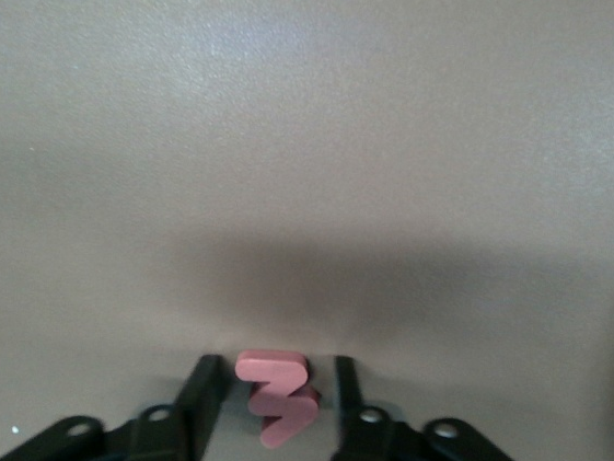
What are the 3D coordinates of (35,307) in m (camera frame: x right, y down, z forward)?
(-0.098, 0.028, 0.152)

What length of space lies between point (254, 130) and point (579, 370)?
0.483 ft

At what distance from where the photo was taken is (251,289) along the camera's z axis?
151 millimetres

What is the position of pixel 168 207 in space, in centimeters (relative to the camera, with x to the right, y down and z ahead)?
(-4.8, -0.8, 14.7)

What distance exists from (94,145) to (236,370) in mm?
92

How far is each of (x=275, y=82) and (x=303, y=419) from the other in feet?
0.385

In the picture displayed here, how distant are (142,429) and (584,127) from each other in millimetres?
166

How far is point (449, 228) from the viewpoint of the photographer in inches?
5.82

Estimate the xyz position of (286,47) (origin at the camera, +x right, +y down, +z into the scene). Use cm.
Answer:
(-0.7, -6.0, 13.9)

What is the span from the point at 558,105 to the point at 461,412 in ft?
0.378

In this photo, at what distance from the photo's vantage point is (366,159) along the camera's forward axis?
14.4 cm

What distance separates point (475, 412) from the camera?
15.9 cm

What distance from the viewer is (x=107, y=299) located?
0.152m

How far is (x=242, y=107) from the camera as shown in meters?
0.142

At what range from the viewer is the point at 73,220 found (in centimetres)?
14.8

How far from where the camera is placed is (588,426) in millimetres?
159

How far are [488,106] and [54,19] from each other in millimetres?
147

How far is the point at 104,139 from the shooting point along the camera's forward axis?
0.470 feet
